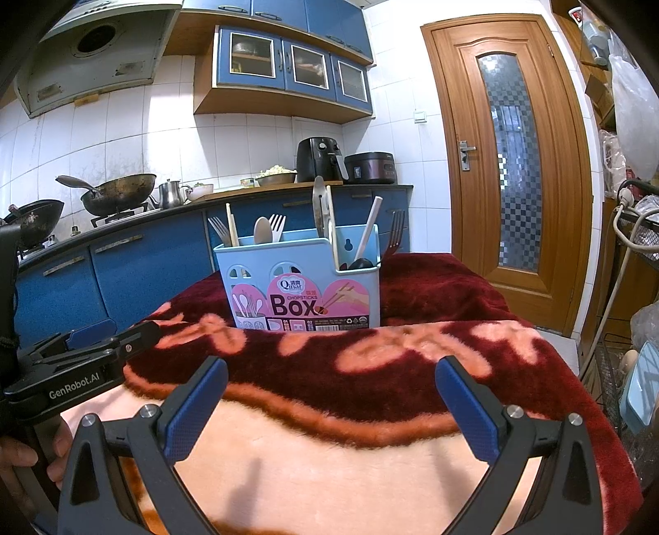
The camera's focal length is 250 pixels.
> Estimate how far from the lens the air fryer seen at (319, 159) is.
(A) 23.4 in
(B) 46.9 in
(B)
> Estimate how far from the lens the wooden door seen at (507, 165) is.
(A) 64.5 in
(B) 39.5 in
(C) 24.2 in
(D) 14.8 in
(B)
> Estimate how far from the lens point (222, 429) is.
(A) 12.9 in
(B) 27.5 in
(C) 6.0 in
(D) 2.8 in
(C)
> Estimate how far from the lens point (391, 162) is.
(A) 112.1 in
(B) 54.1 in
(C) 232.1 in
(B)
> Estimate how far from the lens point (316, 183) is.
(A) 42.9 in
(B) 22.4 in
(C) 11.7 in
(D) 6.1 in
(C)
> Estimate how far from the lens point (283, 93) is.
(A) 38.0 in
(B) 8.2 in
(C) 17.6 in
(A)
